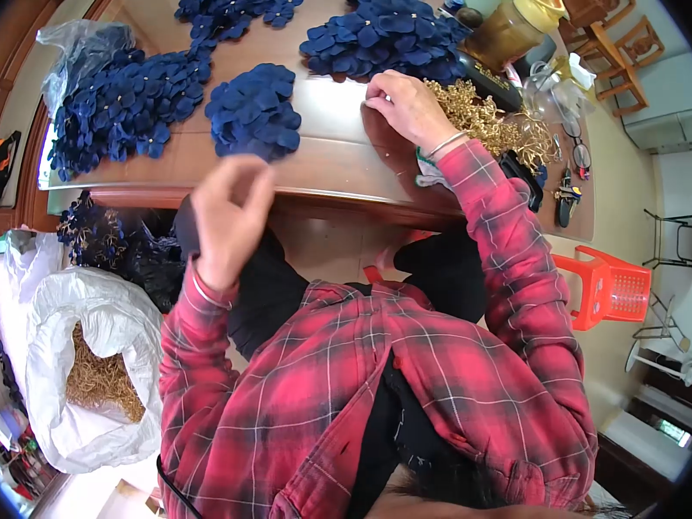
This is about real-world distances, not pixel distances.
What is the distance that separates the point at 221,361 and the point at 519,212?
1.362 ft

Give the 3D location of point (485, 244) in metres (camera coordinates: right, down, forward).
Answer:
(0.173, -0.017, 0.298)

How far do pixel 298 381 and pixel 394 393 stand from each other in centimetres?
8.2

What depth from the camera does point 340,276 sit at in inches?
34.18

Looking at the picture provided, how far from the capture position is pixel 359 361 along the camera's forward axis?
215mm

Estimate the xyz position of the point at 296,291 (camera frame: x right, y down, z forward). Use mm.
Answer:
(-84, 54, 447)

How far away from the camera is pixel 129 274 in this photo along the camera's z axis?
656 mm

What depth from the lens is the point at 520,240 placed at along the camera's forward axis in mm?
258

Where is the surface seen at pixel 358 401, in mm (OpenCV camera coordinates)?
(9, 97, 165)

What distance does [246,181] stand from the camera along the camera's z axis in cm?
23.3

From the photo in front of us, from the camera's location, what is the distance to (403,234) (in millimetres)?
883

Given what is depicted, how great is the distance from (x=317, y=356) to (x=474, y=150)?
0.272 m

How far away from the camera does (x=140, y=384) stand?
1.390ft

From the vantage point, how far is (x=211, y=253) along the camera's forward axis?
0.232 meters

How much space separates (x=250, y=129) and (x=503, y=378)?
1.256 ft

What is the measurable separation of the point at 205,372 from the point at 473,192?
1.268 ft

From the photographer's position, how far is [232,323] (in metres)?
0.423

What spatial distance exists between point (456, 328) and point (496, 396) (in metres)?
0.086

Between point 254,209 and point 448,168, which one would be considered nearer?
point 254,209
